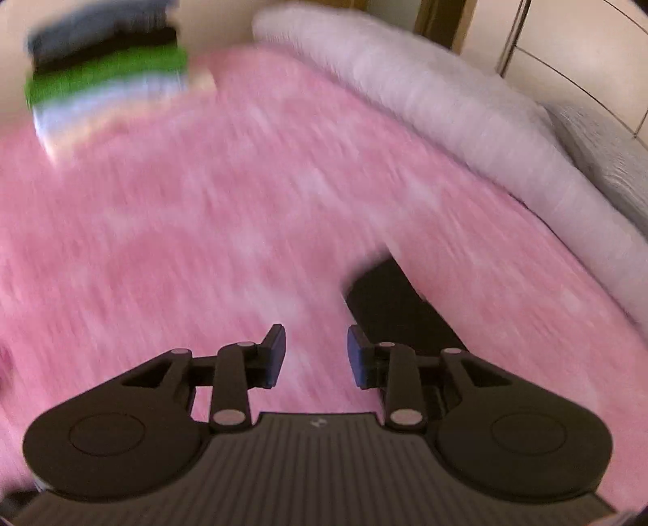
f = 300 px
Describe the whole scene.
A soft, mottled pink cover fills most of the view, with a stack of folded fabrics in blue, black, green and pale colors at the upper left. A long, pale, padded roll runs along the right side, with a gray textured item beyond it. A black gripper is at the bottom, near a dark flat item lying on the pink surface.
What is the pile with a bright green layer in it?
A stack of folded cloth items
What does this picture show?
A black two-fingered gripper is held over a fluffy pink cover, with a flat black item just beyond its fingers and a folded stack of fabric in the background.
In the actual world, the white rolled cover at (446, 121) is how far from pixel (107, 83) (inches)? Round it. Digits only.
21
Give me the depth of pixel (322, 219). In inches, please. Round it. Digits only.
12
